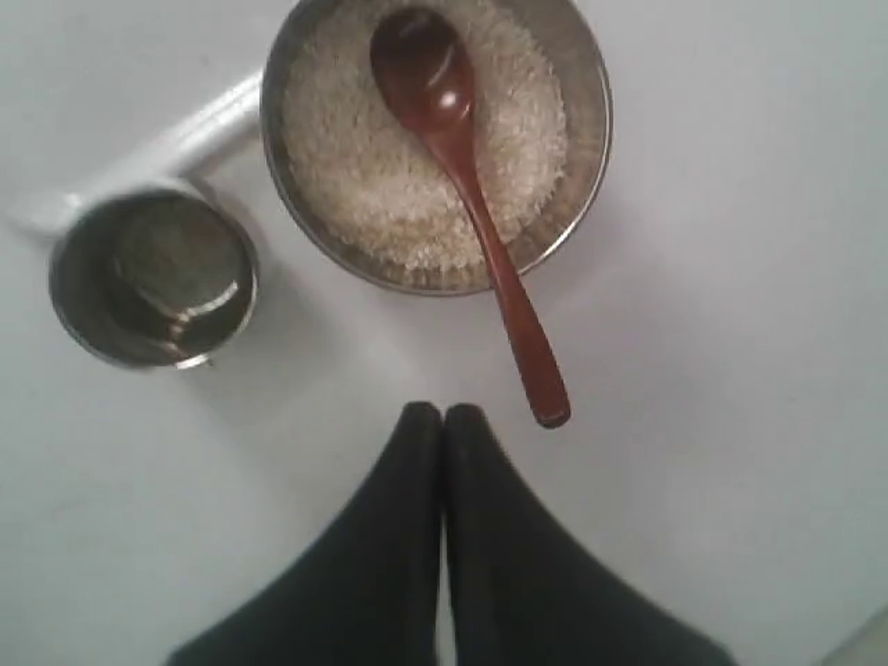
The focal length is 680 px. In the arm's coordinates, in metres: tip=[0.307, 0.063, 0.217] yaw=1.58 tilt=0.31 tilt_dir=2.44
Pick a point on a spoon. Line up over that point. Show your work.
Spoon: pixel (423, 72)
Where the gripper would land: (341, 316)
Offset right in the picture ≈ 0.027 m
Offset up in the picture ≈ 0.103 m
Picture right, in the arm's axes = (cos(yaw), sin(yaw)) = (cos(1.58), sin(1.58)) = (-0.009, 1.000)
Picture up, in the arm's axes = (-sin(yaw), cos(yaw)) = (-1.000, -0.009)
Move = offset right * picture right + offset up * picture up = 0.027 * (-0.009, 1.000) + 0.103 * (-1.000, -0.009) = (-0.103, 0.026) m
Target = tip + move = (0.307, 0.063) + (-0.103, 0.026) = (0.204, 0.089) m
Distance to move = sqrt((-0.103)^2 + 0.026^2) = 0.106 m
Lined up to begin with (within 0.02 m)? 0.106 >= 0.02, so no
